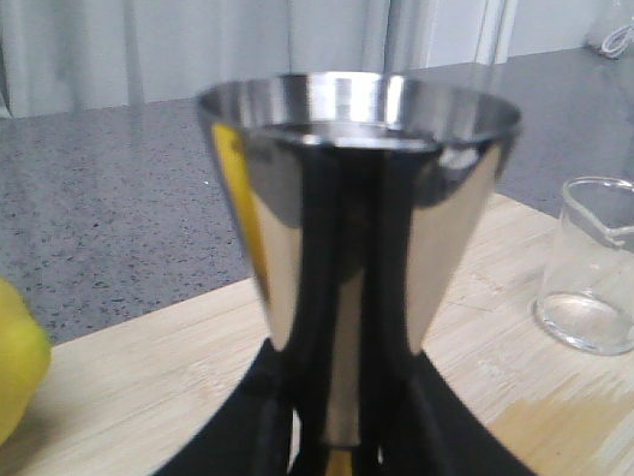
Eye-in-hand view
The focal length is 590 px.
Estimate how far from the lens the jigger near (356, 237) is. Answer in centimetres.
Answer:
Along the camera's viewing axis, the jigger near (356, 237) is 7.1 centimeters out.
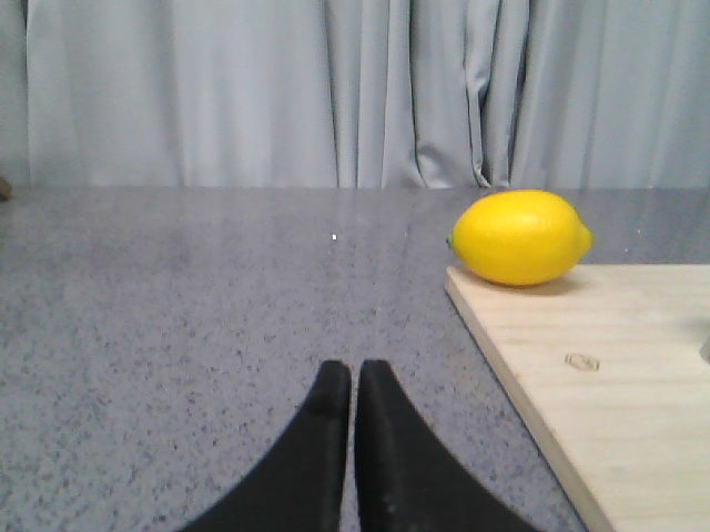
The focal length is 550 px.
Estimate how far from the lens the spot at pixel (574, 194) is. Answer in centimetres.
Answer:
Along the camera's viewing axis, the spot at pixel (574, 194) is 71.8 centimeters out.
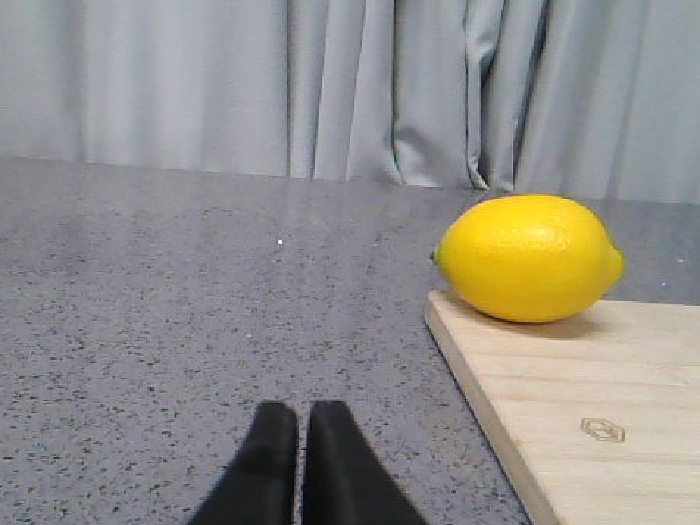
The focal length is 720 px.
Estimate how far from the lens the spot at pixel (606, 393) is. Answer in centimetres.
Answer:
Along the camera's viewing axis, the spot at pixel (606, 393) is 32.9 centimeters out.
